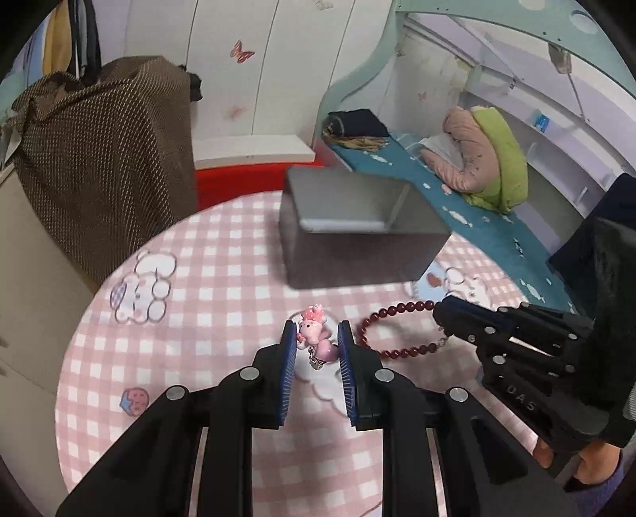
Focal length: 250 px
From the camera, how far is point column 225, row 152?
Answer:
The image puts point column 225, row 152 at a depth of 104.8 cm.
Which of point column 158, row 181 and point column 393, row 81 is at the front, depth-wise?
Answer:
Depth-wise, of point column 158, row 181 and point column 393, row 81, the nearer is point column 158, row 181.
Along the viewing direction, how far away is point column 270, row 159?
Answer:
Point column 270, row 159 sits 110.6 cm from the camera.
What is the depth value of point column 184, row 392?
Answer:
Point column 184, row 392 lies at roughly 6.5 cm from the camera.
